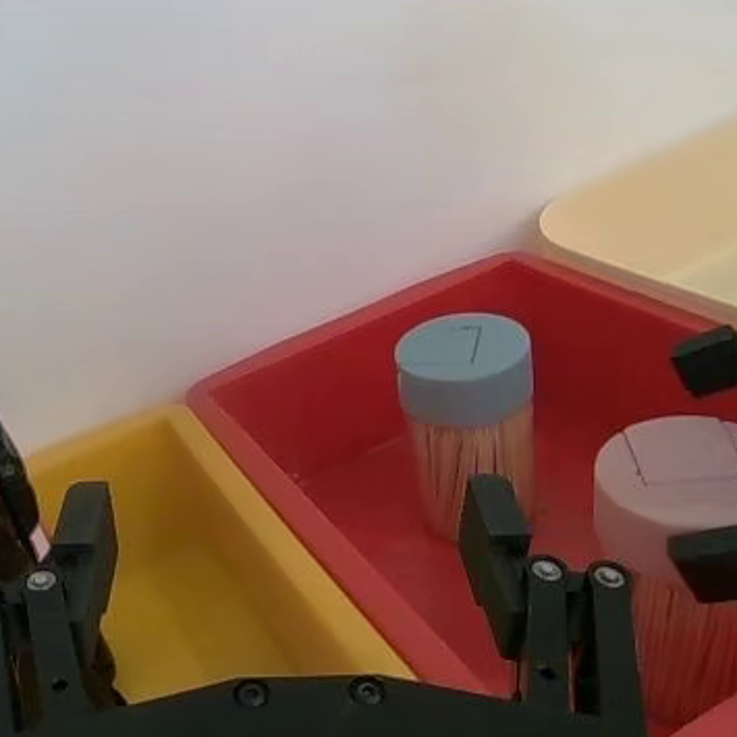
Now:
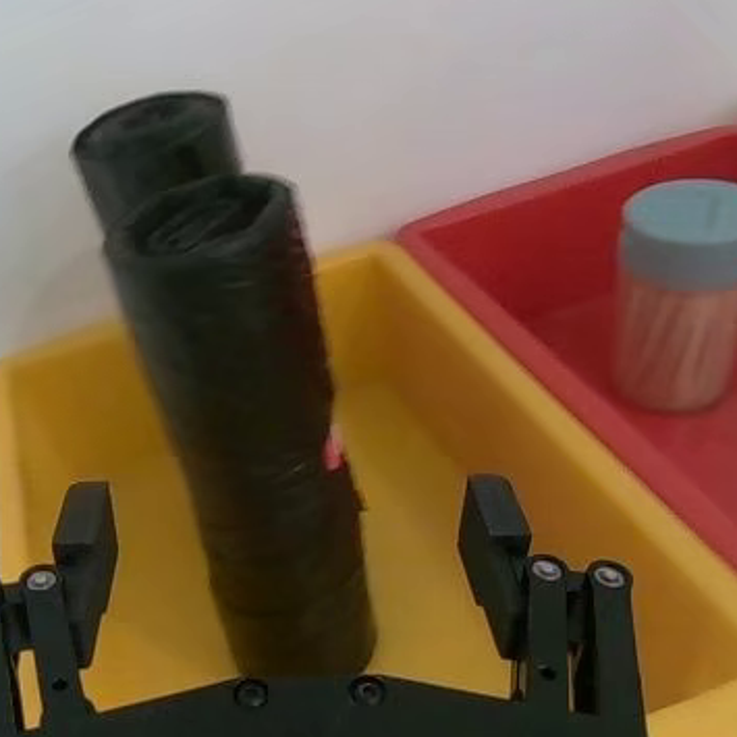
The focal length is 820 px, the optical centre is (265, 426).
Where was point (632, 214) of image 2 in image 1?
[399, 355]
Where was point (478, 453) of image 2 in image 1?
[278, 620]
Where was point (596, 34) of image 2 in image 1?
[354, 185]
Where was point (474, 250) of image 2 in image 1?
[269, 401]
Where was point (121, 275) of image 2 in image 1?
out of view
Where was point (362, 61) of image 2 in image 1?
[115, 234]
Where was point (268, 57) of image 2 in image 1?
[14, 240]
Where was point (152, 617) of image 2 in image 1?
out of view
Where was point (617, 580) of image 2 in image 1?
on the gripper
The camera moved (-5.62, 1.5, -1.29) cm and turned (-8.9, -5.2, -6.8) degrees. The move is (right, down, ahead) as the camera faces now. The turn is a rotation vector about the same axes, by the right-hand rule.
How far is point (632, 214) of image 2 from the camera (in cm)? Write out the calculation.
Match in image 1: (399, 355)
Lens distortion: small
With the camera's turn undone = (399, 355) rotated by (8.9, 5.2, 6.8) degrees = (497, 243)
Disparity in x = 497 - 632 = -135 px
Pixels from centre = 497 - 265 = 232 px
Depth = (focal length * move right - pixels from centre * move ahead) / disparity = (820 * (-5.62) - 232 * (-1.29)) / (-135) = (-4608.4 - (-299.28)) / (-135) = -4309.12 / (-135) = 31.9 cm
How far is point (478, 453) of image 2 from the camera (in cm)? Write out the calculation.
Match in image 1: (278, 620)
Lens distortion: small
With the camera's turn undone = (278, 620) rotated by (8.9, 5.2, 6.8) degrees = (336, 495)
Disparity in x = 336 - 478 = -142 px
Pixels from centre = 336 - 265 = 71 px
Depth = (focal length * move right - pixels from centre * move ahead) / disparity = (820 * (-5.62) - 71 * (-1.29)) / (-142) = (-4608.4 - (-91.59)) / (-142) = -4516.81 / (-142) = 31.8 cm
